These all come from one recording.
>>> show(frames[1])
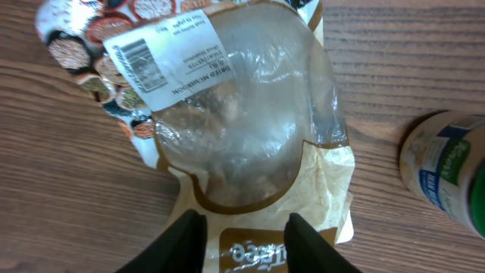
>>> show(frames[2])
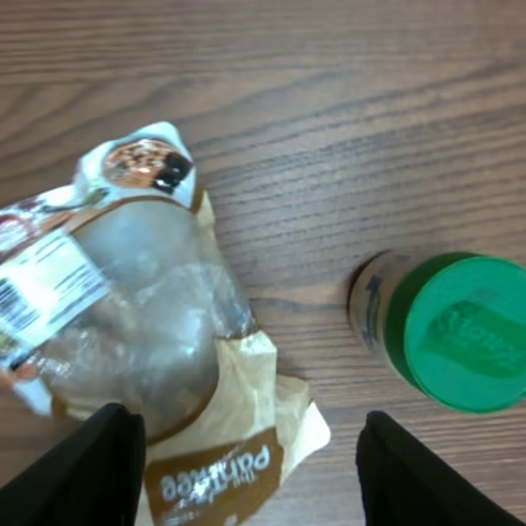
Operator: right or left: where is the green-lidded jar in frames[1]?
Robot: right
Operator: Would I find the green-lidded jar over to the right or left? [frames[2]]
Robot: right
